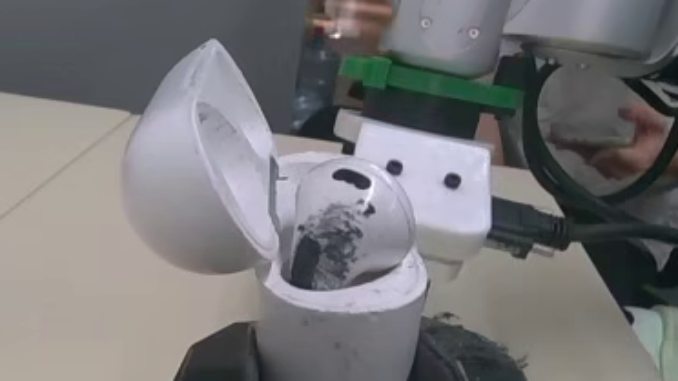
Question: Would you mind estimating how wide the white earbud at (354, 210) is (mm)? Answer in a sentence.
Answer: Side to side, the width of the white earbud at (354, 210) is about 13 millimeters.

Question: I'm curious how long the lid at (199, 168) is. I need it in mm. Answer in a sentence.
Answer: The length of the lid at (199, 168) is about 27 millimeters.

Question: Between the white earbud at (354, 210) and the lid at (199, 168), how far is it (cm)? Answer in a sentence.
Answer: As the crow flies, the lid at (199, 168) to the white earbud at (354, 210) is 1.8 centimeters.

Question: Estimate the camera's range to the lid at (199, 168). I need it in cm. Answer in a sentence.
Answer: Looking through the camera, the lid at (199, 168) is about 7.4 centimeters away.

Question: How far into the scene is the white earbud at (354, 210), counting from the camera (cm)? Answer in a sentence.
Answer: The white earbud at (354, 210) is at a depth of 8.0 centimeters.

